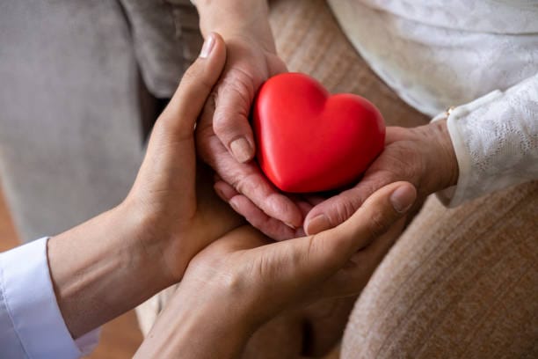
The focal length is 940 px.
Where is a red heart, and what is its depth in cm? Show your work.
Pixel: (314, 134)
Edge pixels: (254, 116), (378, 154)
Span in pixels = √((378 − 254)² + (154 − 116)²) = 130 px
Physical span ≈ 8.5 cm
Depth = focal length × physical span ÷ span in pixels = 940 × 8.5 ÷ 130 = 61.5 cm
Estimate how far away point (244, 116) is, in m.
0.629
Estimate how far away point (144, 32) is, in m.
0.744
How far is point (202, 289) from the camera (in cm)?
62.0
